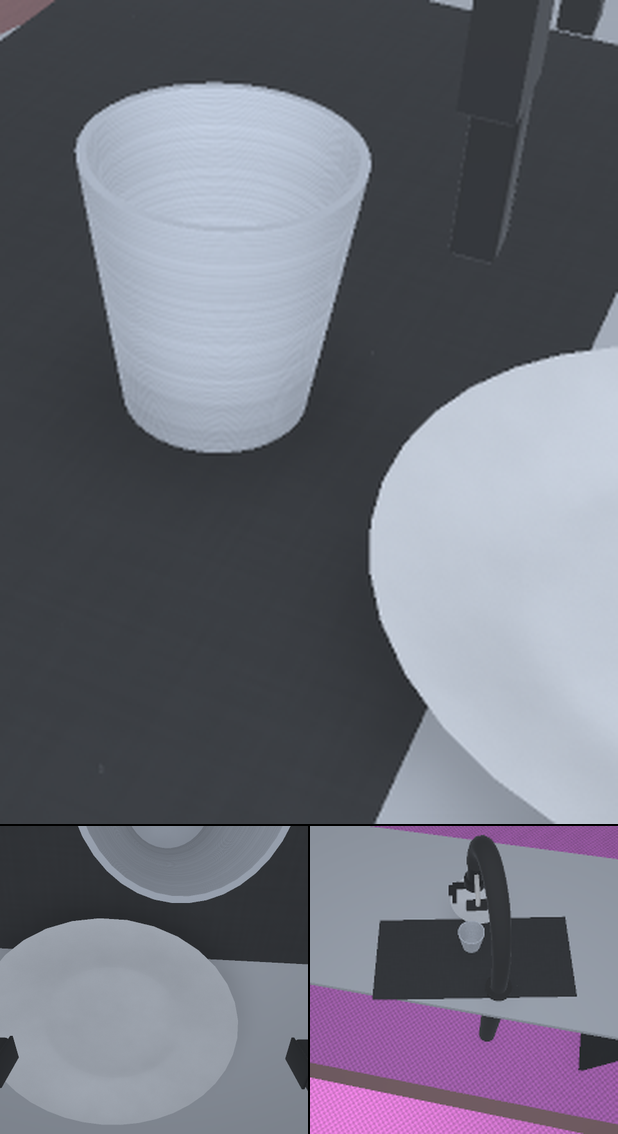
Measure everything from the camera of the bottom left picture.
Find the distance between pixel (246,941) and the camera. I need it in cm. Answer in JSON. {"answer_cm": 23.9}
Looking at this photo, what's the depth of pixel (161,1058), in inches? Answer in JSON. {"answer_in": 11.4}
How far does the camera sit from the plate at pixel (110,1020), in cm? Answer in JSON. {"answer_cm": 26.6}
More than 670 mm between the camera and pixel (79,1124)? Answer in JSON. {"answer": false}
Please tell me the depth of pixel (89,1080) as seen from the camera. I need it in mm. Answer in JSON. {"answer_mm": 296}
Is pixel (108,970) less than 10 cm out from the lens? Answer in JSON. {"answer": false}
